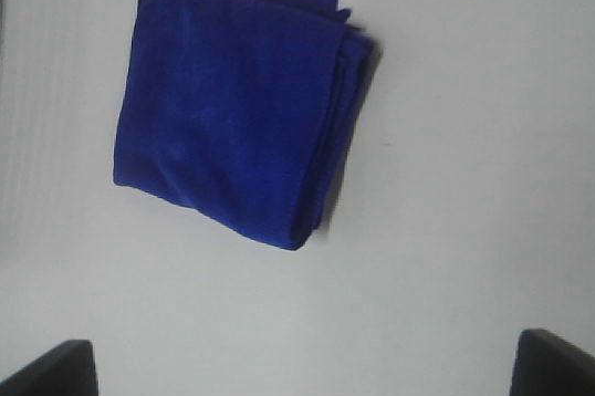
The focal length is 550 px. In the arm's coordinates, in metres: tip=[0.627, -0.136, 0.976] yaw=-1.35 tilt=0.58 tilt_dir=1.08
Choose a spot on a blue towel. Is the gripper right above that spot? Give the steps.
Blue towel: at (247, 80)
Spot straight below the gripper: (466, 285)
Error right in the picture ~ -0.137 m
Error up in the picture ~ 0.132 m
Picture right, in the arm's axes = (cos(yaw), sin(yaw)) = (cos(-1.35), sin(-1.35)) = (0.219, -0.976)
Picture up, in the arm's axes = (-sin(yaw), cos(yaw)) = (0.976, 0.219)
Move = error right * picture right + error up * picture up = -0.137 * (0.219, -0.976) + 0.132 * (0.976, 0.219) = (0.099, 0.163) m
Target = tip + move = (0.627, -0.136) + (0.099, 0.163) = (0.726, 0.027) m
Distance to move = sqrt(0.099**2 + 0.163**2) = 0.191 m
Lined up (within 0.02 m)? 0.191 >= 0.02, so no
